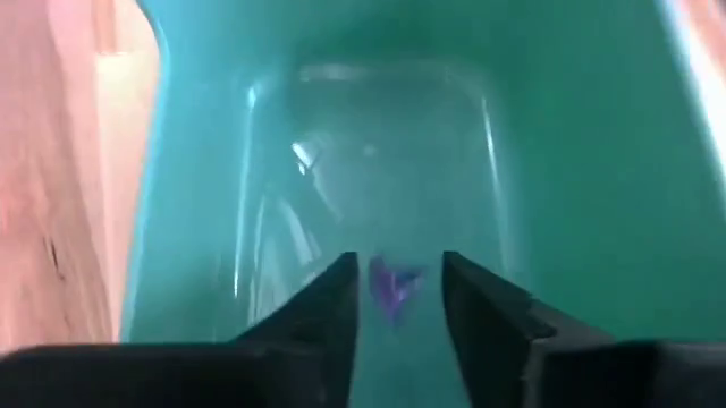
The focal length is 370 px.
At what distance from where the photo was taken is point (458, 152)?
16.2 centimetres

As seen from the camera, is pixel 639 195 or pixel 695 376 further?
pixel 639 195

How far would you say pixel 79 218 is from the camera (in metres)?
0.156

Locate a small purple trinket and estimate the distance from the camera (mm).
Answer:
[393,288], 146 mm

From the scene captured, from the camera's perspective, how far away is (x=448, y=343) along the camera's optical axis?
140 millimetres

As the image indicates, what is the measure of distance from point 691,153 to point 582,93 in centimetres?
4.3

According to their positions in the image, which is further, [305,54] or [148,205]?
[305,54]

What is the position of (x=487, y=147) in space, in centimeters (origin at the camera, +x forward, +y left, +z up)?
(16.3, -5.2, 2.5)

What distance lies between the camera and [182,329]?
0.363ft

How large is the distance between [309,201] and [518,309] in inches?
4.10

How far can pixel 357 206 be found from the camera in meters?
0.155

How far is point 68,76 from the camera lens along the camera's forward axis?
0.176 m

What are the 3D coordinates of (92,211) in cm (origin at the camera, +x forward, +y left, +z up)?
(15.7, 12.0, -0.3)

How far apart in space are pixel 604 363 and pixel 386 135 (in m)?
0.132

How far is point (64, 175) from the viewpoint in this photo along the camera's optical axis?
16.2 centimetres

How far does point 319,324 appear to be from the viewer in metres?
0.062

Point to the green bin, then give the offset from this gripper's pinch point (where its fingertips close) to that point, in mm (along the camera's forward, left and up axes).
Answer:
[567,135], offset (22, -61, 43)

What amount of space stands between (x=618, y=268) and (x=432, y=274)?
2.51 inches

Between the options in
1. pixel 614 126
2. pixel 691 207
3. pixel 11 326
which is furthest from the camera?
pixel 11 326
